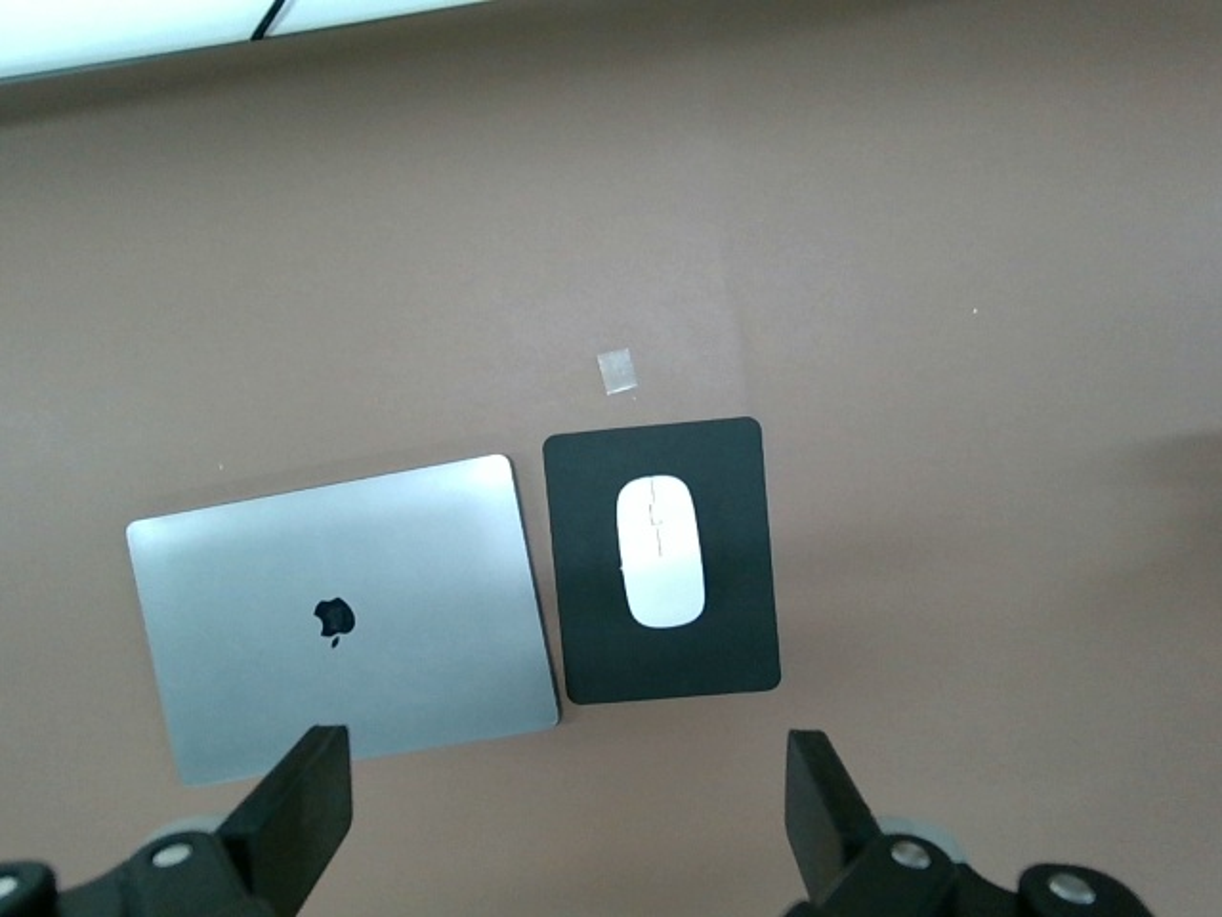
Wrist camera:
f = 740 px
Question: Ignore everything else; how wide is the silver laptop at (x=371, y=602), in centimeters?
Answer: Something like 21.0 cm.

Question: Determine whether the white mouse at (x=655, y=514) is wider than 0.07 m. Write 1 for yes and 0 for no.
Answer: 0

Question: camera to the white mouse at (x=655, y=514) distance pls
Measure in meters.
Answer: Roughly 0.543 m from the viewpoint.

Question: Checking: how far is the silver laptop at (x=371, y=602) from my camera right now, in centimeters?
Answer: It's 55.8 cm away.

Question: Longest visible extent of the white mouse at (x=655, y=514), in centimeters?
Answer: Around 11.1 cm long.

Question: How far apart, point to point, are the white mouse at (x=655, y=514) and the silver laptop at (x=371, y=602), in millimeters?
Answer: Looks like 225 mm.

